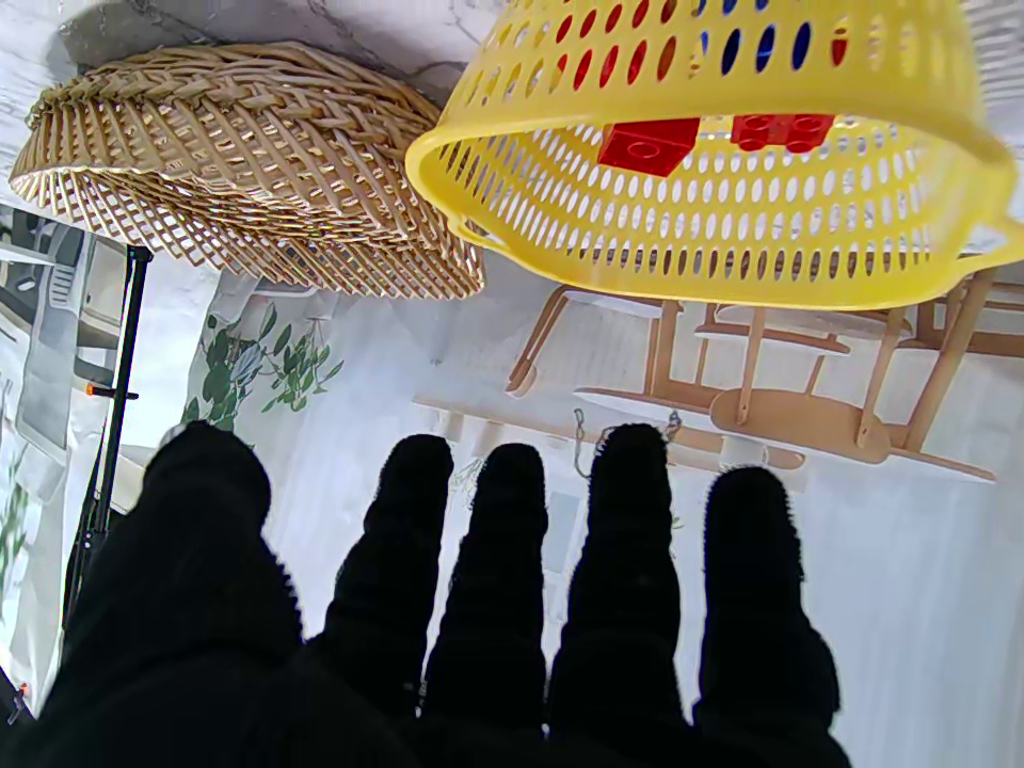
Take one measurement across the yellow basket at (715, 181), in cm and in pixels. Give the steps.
Physical size ≈ 14.6 cm
Opposite edges: (404, 155), (1014, 155)
Size in the image = 1014 − 404 = 610 px
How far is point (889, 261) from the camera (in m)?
0.218
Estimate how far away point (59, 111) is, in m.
0.286
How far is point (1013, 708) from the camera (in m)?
0.541
